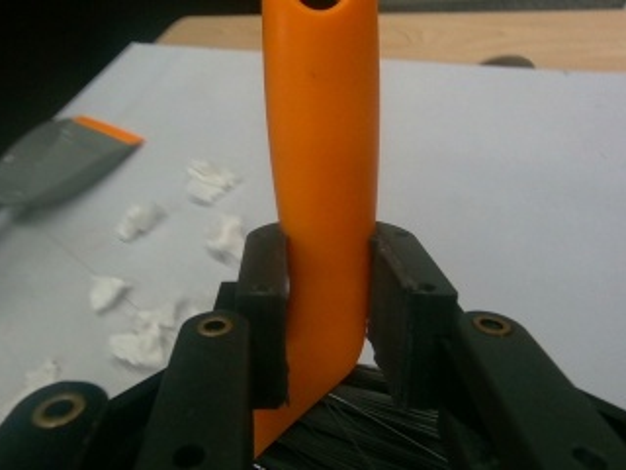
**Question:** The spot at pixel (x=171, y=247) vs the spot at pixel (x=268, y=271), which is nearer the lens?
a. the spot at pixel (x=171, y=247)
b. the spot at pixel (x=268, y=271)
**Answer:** b. the spot at pixel (x=268, y=271)

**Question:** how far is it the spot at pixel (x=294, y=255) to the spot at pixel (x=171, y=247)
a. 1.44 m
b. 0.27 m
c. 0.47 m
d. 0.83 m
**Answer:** b. 0.27 m

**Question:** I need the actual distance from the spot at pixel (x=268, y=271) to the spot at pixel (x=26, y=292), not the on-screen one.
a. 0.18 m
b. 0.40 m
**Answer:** b. 0.40 m

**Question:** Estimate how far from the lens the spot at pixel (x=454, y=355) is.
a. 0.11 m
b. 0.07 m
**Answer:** b. 0.07 m

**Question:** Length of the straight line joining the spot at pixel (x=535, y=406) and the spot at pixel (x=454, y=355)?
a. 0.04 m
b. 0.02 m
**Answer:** b. 0.02 m

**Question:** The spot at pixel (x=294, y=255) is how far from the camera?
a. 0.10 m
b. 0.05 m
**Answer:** a. 0.10 m

